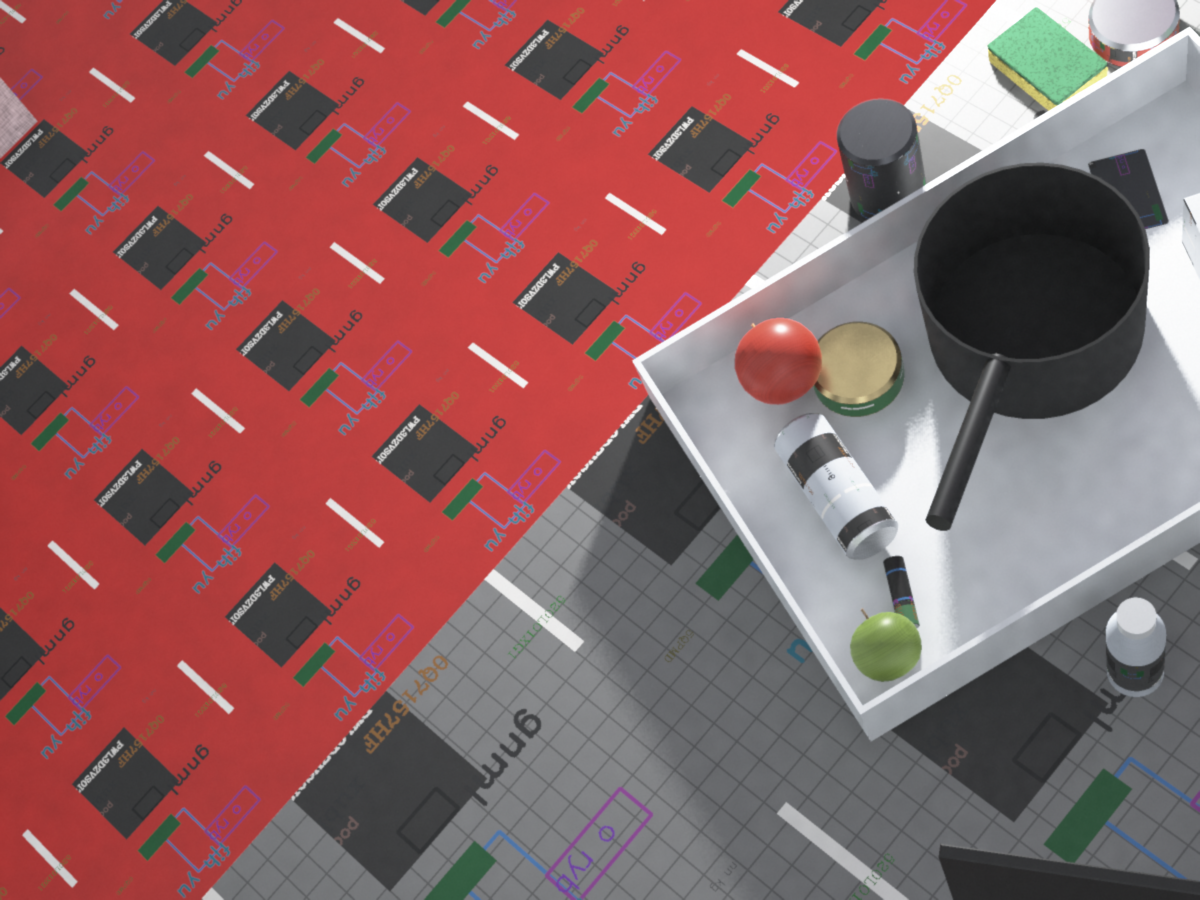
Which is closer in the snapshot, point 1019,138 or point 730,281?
point 1019,138

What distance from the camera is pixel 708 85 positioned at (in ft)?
10.13

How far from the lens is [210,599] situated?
9.512ft

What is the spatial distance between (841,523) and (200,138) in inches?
76.57

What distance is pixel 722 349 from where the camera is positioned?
71.49 inches

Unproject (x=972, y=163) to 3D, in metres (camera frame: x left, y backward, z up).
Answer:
(-0.343, -1.771, 0.263)

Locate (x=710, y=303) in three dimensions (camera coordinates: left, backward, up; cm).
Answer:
(-16.7, -291.4, 22.2)

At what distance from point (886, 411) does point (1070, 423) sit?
164 mm

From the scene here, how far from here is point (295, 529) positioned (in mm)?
2916

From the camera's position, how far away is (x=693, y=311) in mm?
2915

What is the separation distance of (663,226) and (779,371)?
1.32 m

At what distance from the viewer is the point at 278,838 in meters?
1.73

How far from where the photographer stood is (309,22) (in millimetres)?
3351

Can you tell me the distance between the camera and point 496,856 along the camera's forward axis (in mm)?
1673

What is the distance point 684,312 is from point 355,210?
1.986 ft

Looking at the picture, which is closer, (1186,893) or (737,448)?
(1186,893)
